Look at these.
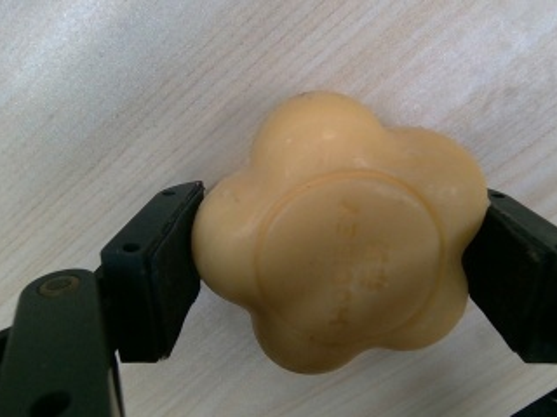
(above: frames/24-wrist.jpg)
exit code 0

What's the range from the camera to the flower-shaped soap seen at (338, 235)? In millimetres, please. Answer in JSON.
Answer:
{"estimate_mm": 73}
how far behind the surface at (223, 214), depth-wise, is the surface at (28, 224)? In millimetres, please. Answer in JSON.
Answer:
{"estimate_mm": 35}
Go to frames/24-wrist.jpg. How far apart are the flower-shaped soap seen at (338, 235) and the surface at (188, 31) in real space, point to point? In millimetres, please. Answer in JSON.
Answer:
{"estimate_mm": 65}
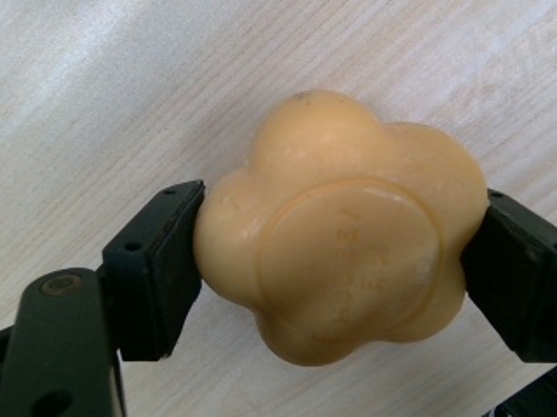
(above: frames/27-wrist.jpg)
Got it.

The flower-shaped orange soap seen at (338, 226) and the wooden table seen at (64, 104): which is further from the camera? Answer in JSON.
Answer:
{"estimate": "wooden table"}
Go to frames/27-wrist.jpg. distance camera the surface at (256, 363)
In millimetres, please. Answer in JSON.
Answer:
{"estimate_mm": 136}
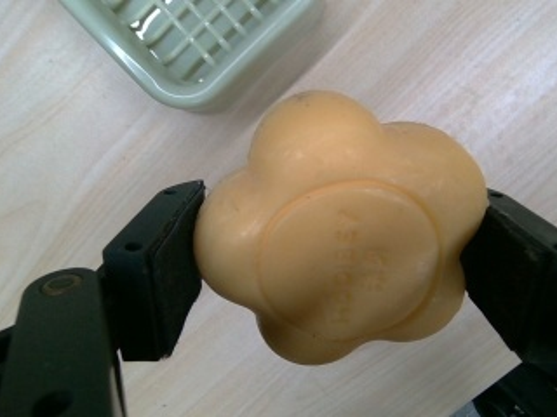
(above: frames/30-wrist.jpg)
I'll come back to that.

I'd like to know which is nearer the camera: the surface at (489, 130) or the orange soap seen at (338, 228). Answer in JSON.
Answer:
{"estimate": "orange soap seen at (338, 228)"}
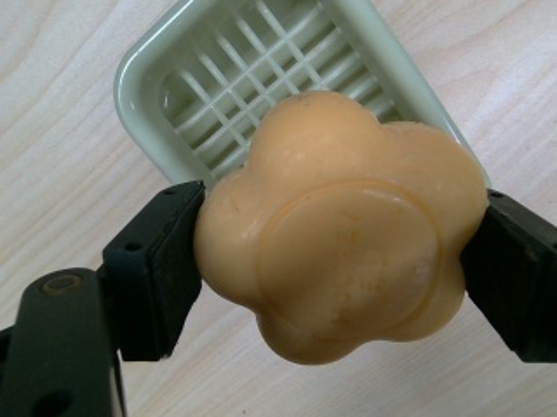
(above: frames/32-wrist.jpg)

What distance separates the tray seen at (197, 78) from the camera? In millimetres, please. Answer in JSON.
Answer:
{"estimate_mm": 140}
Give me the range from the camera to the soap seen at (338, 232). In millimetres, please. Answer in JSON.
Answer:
{"estimate_mm": 74}
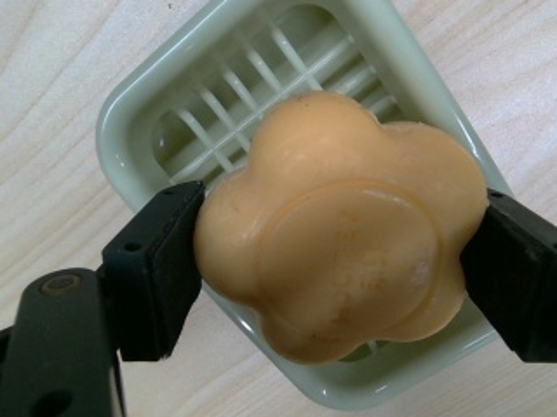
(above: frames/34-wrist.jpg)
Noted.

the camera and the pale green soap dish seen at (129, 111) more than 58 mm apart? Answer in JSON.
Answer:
{"estimate": true}
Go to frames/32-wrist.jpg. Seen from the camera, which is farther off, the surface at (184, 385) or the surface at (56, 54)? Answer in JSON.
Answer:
{"estimate": "surface at (184, 385)"}
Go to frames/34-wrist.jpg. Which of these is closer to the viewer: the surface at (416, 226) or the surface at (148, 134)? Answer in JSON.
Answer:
{"estimate": "surface at (416, 226)"}
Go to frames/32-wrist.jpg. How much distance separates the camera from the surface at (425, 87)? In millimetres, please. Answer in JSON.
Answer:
{"estimate_mm": 127}
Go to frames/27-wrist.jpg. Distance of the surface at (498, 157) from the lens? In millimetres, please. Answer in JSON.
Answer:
{"estimate_mm": 114}
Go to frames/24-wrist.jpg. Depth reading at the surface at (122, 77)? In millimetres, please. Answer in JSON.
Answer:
{"estimate_mm": 100}
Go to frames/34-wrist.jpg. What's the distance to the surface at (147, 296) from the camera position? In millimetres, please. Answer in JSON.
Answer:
{"estimate_mm": 71}
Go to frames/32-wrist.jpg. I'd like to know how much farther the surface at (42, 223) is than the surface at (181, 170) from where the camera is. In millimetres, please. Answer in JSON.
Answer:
{"estimate_mm": 46}
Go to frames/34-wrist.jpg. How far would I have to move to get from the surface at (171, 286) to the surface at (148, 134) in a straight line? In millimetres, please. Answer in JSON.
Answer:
{"estimate_mm": 52}
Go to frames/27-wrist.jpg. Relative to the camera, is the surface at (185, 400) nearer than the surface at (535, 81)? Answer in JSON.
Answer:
{"estimate": false}
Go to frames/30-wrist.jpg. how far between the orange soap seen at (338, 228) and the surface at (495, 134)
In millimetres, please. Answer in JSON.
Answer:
{"estimate_mm": 138}
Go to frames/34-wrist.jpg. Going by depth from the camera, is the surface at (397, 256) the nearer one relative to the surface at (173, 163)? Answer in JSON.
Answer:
{"estimate": true}
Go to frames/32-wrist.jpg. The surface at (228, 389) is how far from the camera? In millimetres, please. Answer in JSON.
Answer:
{"estimate_mm": 193}
